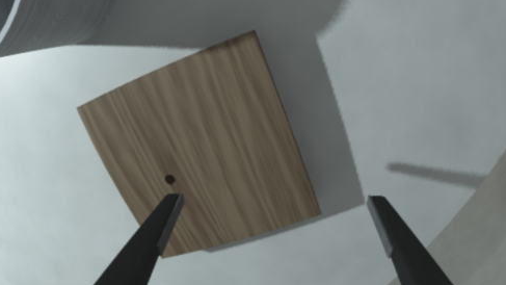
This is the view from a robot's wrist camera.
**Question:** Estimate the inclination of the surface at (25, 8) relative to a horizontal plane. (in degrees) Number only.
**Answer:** 90

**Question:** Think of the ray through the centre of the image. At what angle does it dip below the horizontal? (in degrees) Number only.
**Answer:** 69

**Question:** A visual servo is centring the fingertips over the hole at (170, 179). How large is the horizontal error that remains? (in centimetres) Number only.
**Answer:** 6

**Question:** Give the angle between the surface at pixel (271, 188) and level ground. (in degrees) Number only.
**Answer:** 0

